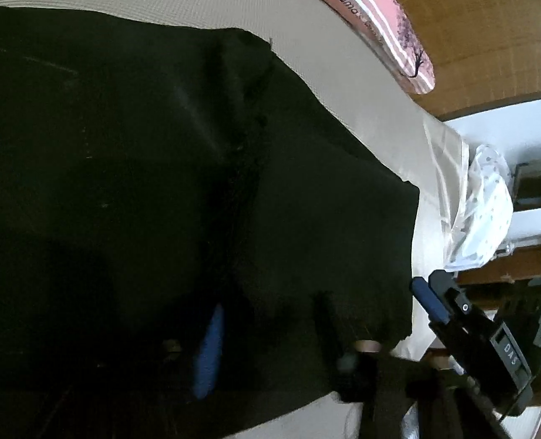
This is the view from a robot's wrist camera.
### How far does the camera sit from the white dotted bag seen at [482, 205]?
~867 mm.

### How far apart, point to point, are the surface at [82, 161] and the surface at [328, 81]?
~262 mm.

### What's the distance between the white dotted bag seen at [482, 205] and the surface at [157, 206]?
~1249 mm.

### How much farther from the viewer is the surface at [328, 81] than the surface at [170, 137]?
~140 mm.

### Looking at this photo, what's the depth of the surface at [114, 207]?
~104 mm.

